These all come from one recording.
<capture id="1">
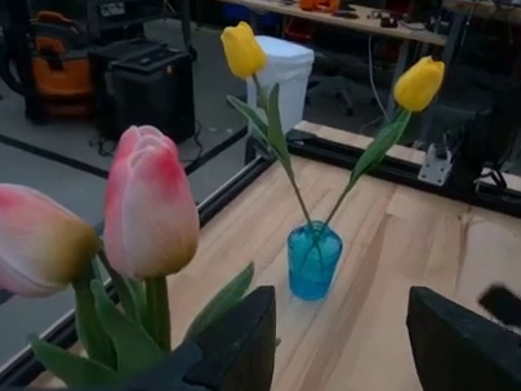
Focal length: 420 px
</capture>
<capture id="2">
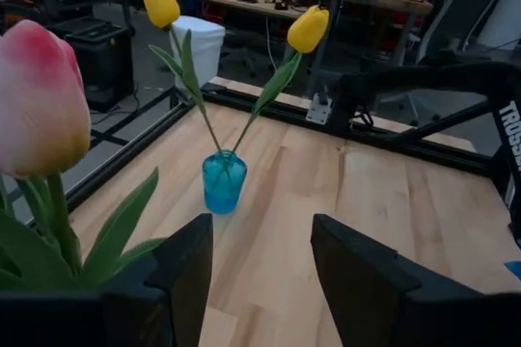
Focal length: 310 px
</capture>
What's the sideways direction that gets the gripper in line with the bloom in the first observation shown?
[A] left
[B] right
[A]
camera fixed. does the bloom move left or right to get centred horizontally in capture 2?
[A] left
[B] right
[B]
